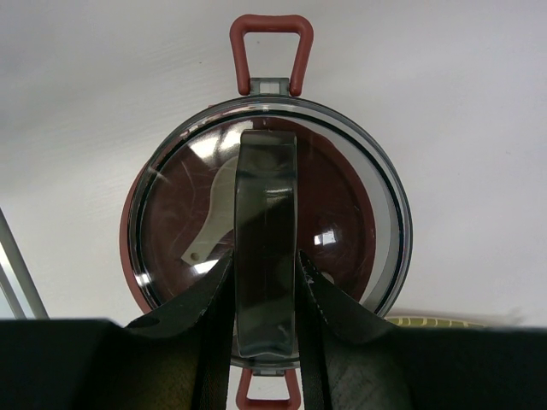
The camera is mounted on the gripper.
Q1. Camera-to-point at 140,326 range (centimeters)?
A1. 6.8 centimeters

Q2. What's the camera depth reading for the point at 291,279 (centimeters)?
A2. 12.9 centimeters

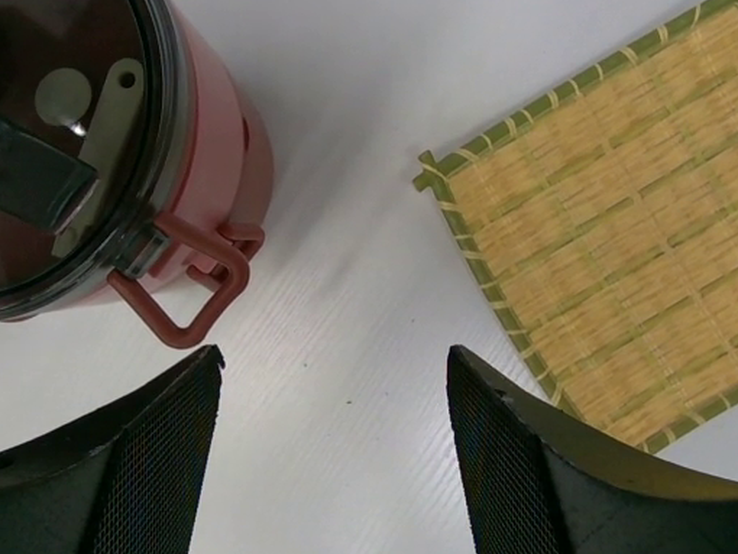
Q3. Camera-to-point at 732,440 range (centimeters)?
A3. 34.6 centimeters

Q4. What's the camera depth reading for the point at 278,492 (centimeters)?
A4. 35.7 centimeters

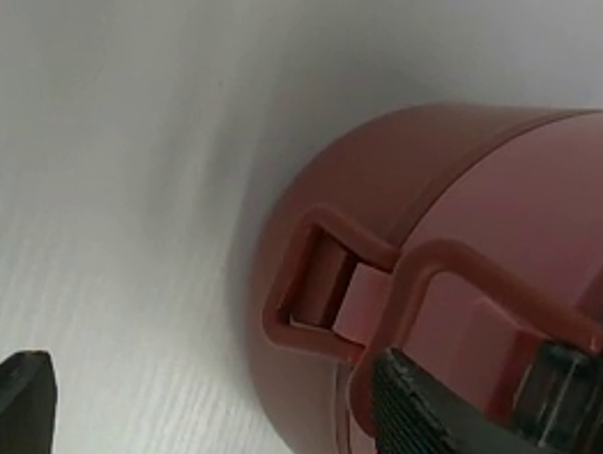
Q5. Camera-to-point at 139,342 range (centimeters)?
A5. 30.5 centimeters

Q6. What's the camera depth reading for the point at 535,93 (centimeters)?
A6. 35.3 centimeters

